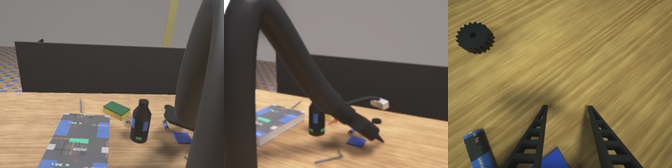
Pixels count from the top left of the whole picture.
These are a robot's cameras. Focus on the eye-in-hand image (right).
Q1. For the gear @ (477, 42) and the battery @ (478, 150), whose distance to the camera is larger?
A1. Between the battery @ (478, 150) and the gear @ (477, 42), the one that lies farther from the camera is the gear.

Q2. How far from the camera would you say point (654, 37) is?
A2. Relative to the camera, point (654, 37) sits at a depth of 5.4 inches.

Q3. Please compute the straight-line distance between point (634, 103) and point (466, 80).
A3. The distance from point (634, 103) to point (466, 80) is 8.2 inches.

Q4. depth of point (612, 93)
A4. By my estimate, point (612, 93) is 4.6 inches from the camera.

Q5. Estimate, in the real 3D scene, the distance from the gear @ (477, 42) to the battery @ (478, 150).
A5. The distance separating the gear @ (477, 42) and the battery @ (478, 150) is roughly 4.6 inches.

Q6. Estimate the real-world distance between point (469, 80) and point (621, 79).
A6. The real-world distance between point (469, 80) and point (621, 79) is approximately 7.5 inches.

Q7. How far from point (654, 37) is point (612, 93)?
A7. The 3D distance between point (612, 93) and point (654, 37) comes to 4.4 inches.

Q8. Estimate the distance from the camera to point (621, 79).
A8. The picture puts point (621, 79) at a depth of 4.7 inches.

